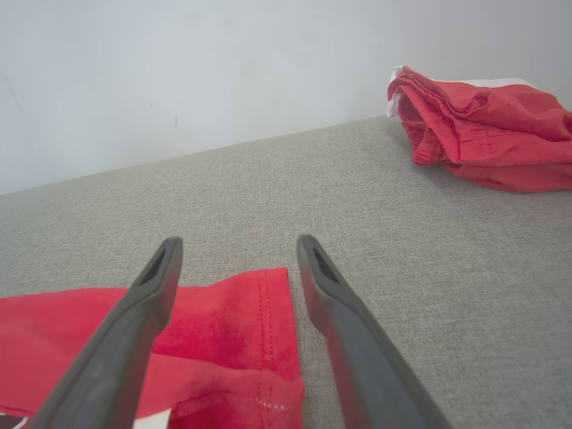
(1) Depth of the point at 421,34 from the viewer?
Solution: approximately 47.7 centimeters
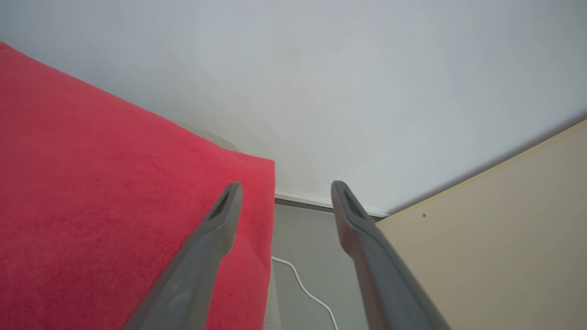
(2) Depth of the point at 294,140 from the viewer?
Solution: approximately 45.5 centimeters
